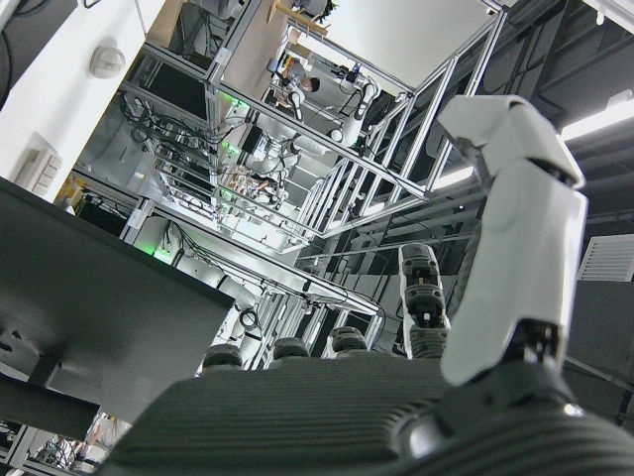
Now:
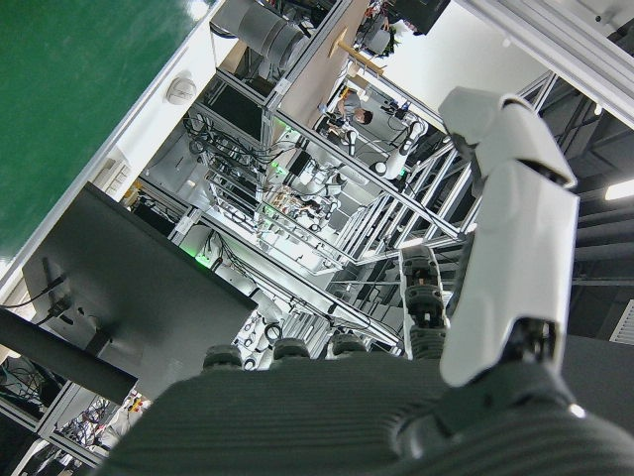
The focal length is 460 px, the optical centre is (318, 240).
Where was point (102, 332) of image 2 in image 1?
[47, 357]
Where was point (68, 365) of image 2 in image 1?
[9, 404]
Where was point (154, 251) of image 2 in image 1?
[90, 249]
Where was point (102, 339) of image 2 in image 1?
[49, 364]
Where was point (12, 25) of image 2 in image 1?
out of view
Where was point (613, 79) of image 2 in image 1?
out of view
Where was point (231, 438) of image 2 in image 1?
on the gripper
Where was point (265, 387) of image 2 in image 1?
on the gripper
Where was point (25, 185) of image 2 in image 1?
out of view
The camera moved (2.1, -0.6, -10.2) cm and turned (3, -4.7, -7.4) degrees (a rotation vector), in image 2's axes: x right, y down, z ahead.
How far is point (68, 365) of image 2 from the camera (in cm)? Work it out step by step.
Same point in image 1: (9, 404)
Lens distortion: small
Corrected for the turn = (9, 404) rotated by (-3, 4.7, 7.4) degrees = (37, 385)
Parallax in x = 37 - 68 = -31 px
Pixels from centre = 37 - 318 = -281 px
Depth = (focal length × move right - pixels from centre × move ahead) / parallax = (460 × 2.1 - (-281) × (-10.2)) / (-31) = (966 - 2866.2) / (-31) = -1900.2 / (-31) = 61.3 cm
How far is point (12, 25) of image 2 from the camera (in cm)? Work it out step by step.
Same point in image 1: out of view, so can't triangulate
Estimated depth ≈ 16.5 cm
